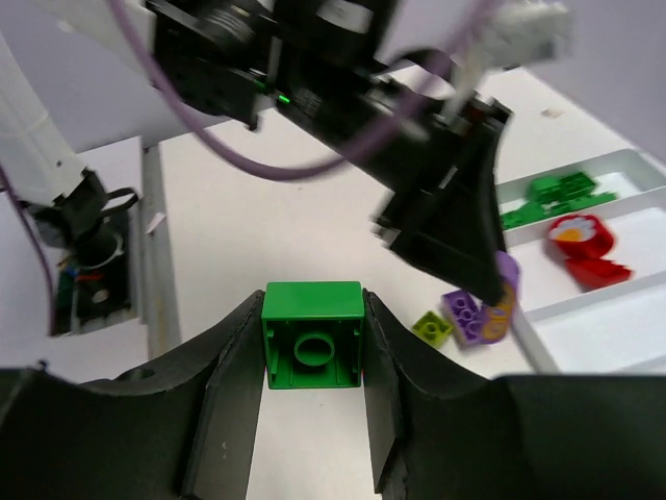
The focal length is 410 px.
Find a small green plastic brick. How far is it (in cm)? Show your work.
Position in the image: (313, 306)
Edge pixels: (313, 282), (313, 388)
Size in the image = 388 - 282 = 106 px
Physical size ≈ 3.6 cm
Depth = focal length × physical size / size in the image = 410 × 3.6 / 106 = 13.9 cm
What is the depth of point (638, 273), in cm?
46.7
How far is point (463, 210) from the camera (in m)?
0.25
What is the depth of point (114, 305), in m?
0.52
